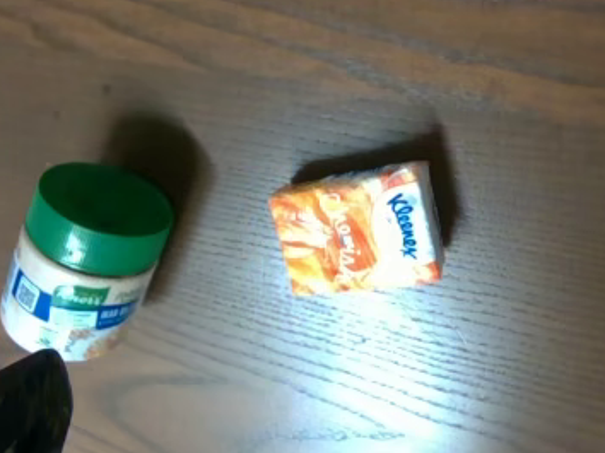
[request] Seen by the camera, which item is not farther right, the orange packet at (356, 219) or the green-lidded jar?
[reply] The green-lidded jar
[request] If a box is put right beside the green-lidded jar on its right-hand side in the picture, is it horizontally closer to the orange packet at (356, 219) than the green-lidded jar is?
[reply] Yes
